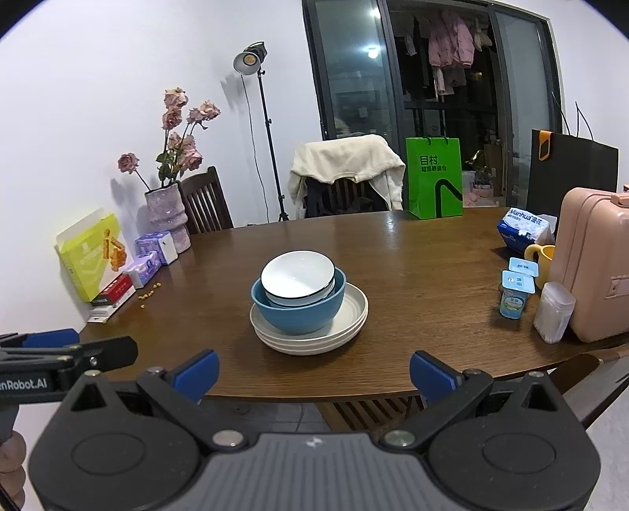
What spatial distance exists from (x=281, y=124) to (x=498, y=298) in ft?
6.722

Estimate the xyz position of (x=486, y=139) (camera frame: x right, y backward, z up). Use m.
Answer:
(2.550, -3.458, 2.160)

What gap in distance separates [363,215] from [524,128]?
2.375m

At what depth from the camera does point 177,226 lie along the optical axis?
3.096ft

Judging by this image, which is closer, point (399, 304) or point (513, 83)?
point (399, 304)

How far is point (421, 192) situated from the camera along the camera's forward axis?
3.014 feet

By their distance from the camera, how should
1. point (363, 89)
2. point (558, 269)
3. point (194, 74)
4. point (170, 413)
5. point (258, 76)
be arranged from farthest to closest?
point (363, 89)
point (258, 76)
point (194, 74)
point (558, 269)
point (170, 413)

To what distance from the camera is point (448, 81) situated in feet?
8.818

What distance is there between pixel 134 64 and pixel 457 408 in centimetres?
137.1

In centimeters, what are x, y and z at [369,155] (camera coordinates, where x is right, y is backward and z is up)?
(32.2, -163.8, 77.5)

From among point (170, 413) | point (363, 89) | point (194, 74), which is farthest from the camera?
point (363, 89)

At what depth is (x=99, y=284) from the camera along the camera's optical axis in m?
0.654

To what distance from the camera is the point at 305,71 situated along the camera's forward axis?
1.874 metres

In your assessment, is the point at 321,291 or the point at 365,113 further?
the point at 365,113

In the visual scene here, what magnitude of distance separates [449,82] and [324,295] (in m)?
3.726

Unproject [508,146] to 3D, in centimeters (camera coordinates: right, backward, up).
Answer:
(181.7, -209.7, 129.8)

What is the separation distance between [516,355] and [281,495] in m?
0.481

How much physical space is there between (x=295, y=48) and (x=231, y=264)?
2.019m

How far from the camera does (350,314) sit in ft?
1.690

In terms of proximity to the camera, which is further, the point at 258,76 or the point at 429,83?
the point at 429,83

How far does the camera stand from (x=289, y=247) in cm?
88.4

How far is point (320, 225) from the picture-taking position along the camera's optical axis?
1.024 m

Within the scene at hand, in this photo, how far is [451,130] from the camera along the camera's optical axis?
349.3 cm
